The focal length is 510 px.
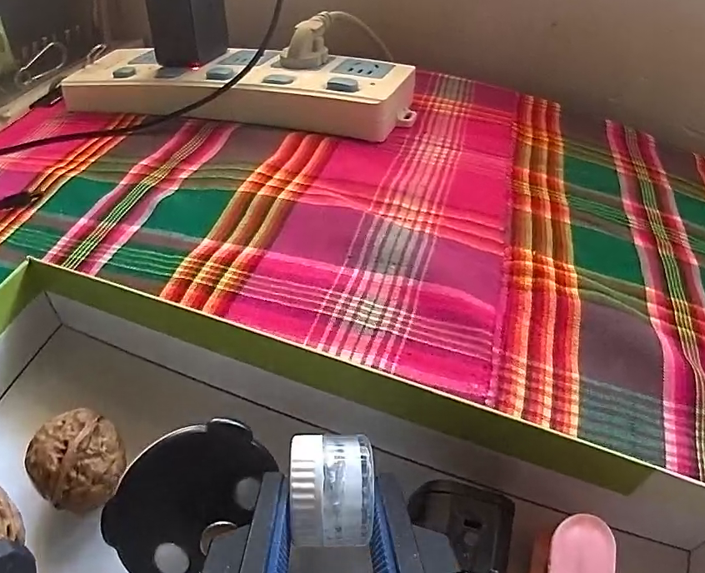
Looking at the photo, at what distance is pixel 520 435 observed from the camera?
0.114 meters

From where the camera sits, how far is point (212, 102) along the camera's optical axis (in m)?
0.297

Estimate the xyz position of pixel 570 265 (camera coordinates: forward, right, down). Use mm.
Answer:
(213, 96, -12)

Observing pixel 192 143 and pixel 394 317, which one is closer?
pixel 394 317

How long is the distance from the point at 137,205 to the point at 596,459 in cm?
22.2

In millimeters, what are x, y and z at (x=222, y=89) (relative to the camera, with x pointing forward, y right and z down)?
(284, -75, -120)

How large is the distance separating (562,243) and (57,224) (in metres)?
0.243

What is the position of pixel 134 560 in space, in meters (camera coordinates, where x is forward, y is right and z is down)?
(0.100, -0.051, 0.063)

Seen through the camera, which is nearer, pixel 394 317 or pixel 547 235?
pixel 394 317

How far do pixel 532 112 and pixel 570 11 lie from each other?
10.1cm

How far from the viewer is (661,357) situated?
172 millimetres

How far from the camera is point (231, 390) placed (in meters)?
0.151

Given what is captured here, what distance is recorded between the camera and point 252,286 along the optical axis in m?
0.191

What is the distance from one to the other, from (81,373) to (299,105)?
7.54 inches

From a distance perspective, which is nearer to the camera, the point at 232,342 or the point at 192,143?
the point at 232,342

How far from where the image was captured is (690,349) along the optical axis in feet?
0.592

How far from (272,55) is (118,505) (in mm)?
310

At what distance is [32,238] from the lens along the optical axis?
219mm

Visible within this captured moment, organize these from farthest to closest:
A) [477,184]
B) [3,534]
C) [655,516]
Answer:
[477,184] > [655,516] > [3,534]

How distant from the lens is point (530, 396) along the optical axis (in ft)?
0.527

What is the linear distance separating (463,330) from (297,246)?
75 millimetres

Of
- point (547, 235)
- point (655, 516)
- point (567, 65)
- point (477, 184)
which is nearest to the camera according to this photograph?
point (655, 516)

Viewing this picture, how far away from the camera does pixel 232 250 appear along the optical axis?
20.7 centimetres
